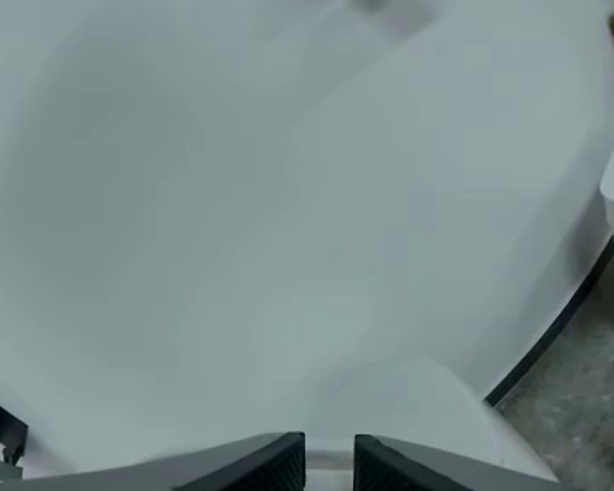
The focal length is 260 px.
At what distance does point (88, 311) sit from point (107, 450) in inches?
13.33

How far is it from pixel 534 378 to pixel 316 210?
773mm

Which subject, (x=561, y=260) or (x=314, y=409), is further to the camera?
(x=561, y=260)

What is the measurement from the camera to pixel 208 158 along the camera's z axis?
32.7 centimetres

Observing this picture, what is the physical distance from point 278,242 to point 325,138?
0.504 ft

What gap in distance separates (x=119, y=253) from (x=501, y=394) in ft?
3.082

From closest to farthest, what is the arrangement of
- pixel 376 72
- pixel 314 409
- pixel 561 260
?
1. pixel 376 72
2. pixel 314 409
3. pixel 561 260

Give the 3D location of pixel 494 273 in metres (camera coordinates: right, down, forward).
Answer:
(0.374, 0.041, 0.447)

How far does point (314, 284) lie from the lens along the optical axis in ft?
1.262

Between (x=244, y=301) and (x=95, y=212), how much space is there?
0.795 feet

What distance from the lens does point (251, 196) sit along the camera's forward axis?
1.137 feet

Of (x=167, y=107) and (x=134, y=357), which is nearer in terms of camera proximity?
(x=167, y=107)

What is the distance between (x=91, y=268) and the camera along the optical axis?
31.7cm

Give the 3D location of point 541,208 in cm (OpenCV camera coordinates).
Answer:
(48.4, -10.5, 43.8)

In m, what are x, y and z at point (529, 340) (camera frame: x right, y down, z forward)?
(0.591, 0.223, 0.517)

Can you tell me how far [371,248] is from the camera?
1.277 ft

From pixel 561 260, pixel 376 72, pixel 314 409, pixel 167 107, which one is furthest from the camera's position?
pixel 561 260

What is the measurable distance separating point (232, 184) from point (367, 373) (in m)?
0.392

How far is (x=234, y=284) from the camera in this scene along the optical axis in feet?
1.188

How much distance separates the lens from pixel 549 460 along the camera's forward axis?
1.093 feet

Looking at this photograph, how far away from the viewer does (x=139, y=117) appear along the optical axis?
0.300 metres

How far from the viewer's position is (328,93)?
1.109 feet

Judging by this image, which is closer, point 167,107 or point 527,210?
point 167,107
